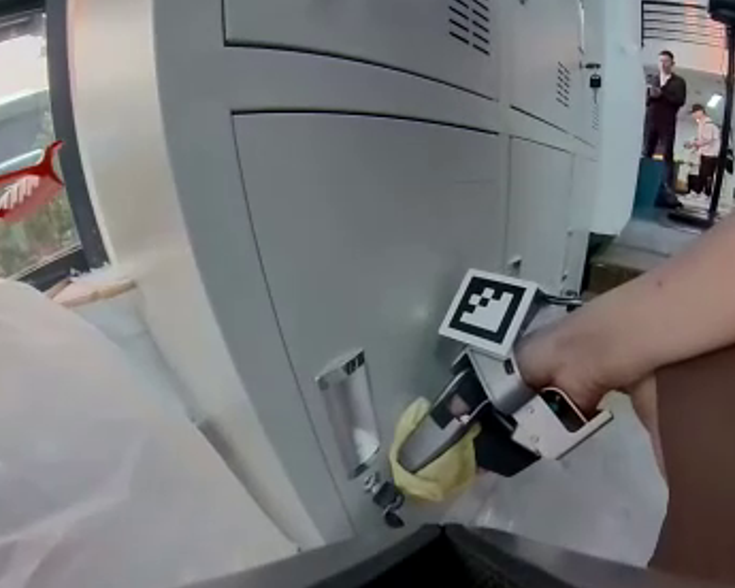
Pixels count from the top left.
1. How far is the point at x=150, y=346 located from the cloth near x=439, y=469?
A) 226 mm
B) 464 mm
B
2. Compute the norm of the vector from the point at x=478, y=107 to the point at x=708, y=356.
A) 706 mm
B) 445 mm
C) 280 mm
C
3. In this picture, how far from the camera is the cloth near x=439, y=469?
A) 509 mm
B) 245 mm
B
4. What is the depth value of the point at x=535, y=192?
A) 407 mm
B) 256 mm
A
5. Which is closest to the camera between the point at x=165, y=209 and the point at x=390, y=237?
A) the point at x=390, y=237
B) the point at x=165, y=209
B
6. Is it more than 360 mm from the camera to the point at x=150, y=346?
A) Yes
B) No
A
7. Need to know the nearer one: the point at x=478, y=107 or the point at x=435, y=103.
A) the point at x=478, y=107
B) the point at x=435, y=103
B
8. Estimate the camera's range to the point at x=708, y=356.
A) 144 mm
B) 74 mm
A
